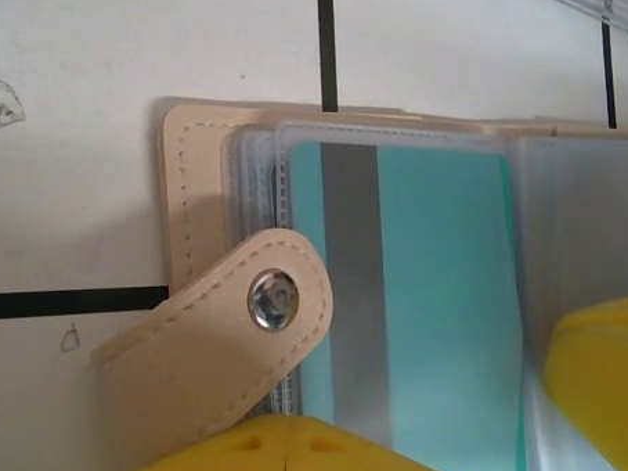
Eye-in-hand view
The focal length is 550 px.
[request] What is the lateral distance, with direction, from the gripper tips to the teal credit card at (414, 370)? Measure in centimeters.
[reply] Close to 2.5 centimeters right.
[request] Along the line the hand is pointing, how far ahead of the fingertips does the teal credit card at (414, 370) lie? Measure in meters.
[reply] 0.015 meters ahead.
